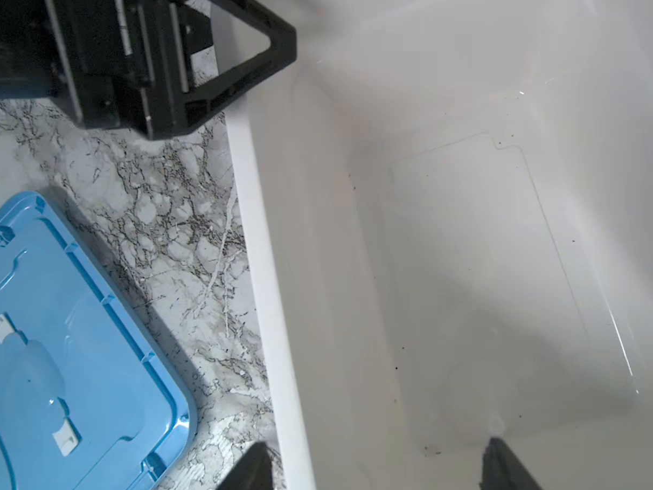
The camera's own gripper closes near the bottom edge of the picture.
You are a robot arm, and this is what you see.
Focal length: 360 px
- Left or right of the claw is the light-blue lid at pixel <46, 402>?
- Left.
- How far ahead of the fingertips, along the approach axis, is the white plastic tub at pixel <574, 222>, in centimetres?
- Roughly 21.7 centimetres.
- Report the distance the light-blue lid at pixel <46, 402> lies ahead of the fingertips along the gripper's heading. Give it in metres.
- Roughly 0.200 metres.
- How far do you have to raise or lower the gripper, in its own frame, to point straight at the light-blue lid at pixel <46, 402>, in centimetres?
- 19.2 centimetres down.
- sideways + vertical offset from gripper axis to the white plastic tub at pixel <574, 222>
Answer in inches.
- 6.8 inches to the right and 0.9 inches down.
